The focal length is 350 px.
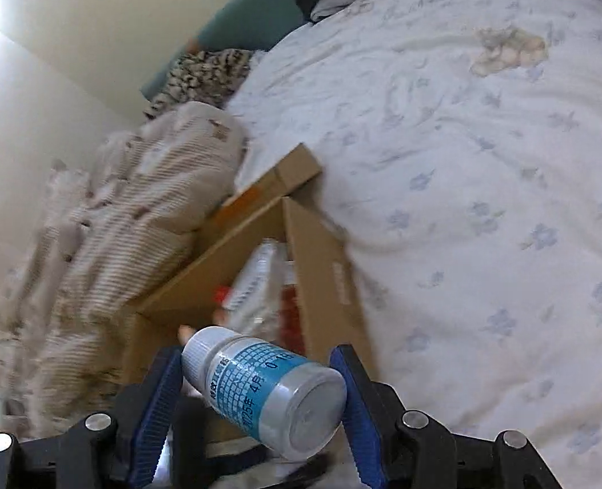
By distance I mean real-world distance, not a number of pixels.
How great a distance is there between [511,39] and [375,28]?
36.2cm

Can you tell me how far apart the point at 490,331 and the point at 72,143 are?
6.101 feet

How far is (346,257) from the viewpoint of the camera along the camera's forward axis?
0.372 metres

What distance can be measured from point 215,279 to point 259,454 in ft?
0.691

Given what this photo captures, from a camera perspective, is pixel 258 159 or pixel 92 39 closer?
pixel 258 159

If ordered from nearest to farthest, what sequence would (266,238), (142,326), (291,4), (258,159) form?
(266,238)
(142,326)
(258,159)
(291,4)

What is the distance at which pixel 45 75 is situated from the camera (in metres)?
1.344

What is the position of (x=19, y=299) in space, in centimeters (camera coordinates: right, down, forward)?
(-63.5, 12.1, 60.4)

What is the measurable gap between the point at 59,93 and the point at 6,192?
0.608 meters

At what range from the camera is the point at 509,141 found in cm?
28.9

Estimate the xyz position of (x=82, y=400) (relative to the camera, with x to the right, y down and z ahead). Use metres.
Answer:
(-0.342, 0.250, 0.440)

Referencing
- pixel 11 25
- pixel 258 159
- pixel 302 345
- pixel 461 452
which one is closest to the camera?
pixel 461 452

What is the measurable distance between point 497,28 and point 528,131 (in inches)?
8.13

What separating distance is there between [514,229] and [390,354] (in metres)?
0.151

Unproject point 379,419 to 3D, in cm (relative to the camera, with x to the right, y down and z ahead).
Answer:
(2.1, 4.4, 8.1)

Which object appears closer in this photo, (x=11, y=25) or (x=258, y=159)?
(x=258, y=159)

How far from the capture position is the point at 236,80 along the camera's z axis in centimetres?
104.2

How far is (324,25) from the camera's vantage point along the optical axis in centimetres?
82.6

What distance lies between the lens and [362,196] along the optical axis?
1.315 feet

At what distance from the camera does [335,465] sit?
255 mm

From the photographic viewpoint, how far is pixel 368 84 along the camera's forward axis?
1.737 ft

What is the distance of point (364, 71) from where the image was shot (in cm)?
55.9

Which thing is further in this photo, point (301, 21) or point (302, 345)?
point (301, 21)
